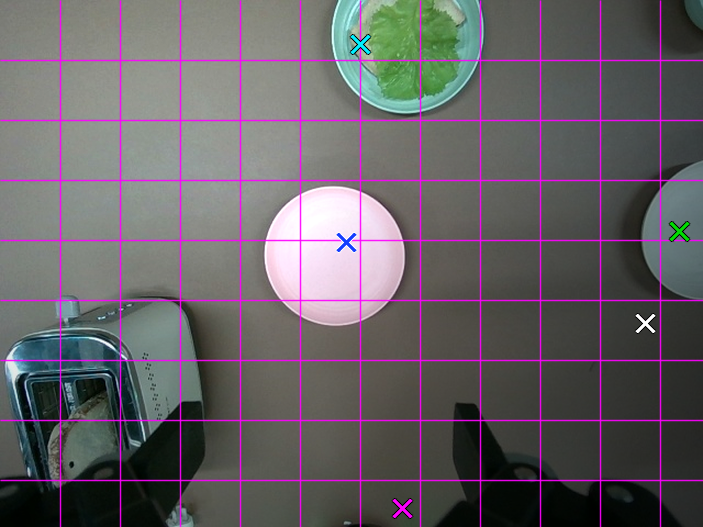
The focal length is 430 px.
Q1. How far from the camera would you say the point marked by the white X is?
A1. roughly 631 mm

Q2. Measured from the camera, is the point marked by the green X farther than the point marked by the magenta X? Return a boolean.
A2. false

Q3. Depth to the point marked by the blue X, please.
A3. roughly 619 mm

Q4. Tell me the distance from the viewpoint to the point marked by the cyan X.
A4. roughly 558 mm

